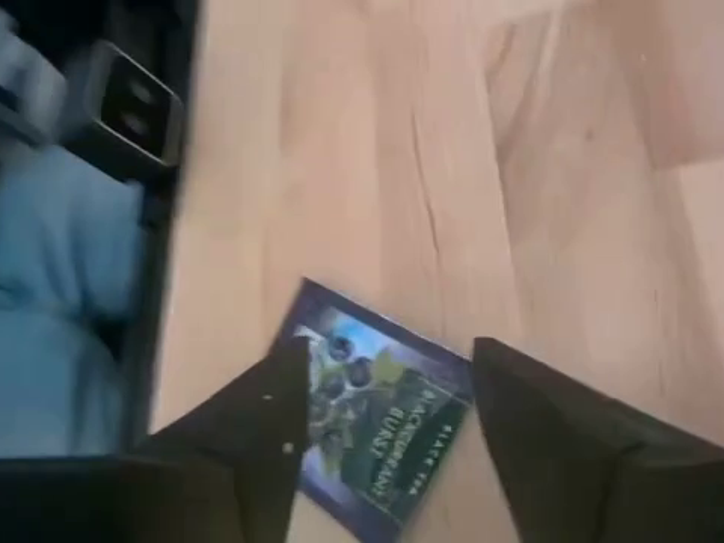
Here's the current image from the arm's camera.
The spot at (383, 308) appears at a camera distance of 182 mm.
Depth comparison of the spot at (685, 192) and the spot at (414, 178): the farther is the spot at (414, 178).
From the lens, the spot at (546, 284) is about 162 mm away.
